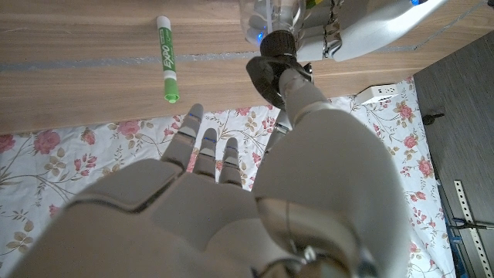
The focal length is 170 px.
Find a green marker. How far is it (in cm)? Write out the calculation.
Pixel: (172, 96)
Endpoints: (163, 16), (172, 103)
Size in the image = √((172 - 163)² + (103 - 16)²) = 87 px
Real size ≈ 12.2 cm
Distance from the camera = focal length · real size / size in the image = 170 · 12.2 / 87 = 23.8 cm
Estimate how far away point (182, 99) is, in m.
0.473
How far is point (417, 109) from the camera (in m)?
0.798
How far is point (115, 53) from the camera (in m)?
0.291
